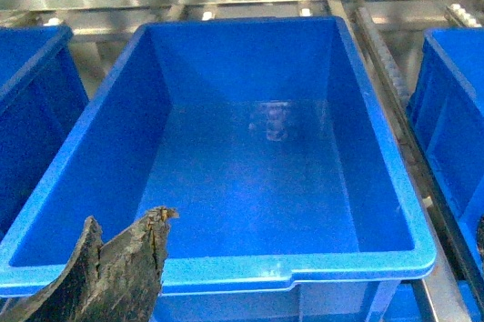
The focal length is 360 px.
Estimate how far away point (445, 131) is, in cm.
53.5
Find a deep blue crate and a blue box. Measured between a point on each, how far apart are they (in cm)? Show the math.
Deep blue crate: pixel (43, 97), depth ≈ 55.3 cm
Blue box: pixel (247, 125), depth ≈ 70.1 cm
Difference across the image ≈ 30.1 cm
Depth difference = 70.1 − 55.3 = 14.8 cm
Total distance = √(difference across the image² + depth difference²) = √(30.1² + 14.8²) = 33.5 cm
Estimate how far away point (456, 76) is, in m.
0.494
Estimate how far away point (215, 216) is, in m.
0.526
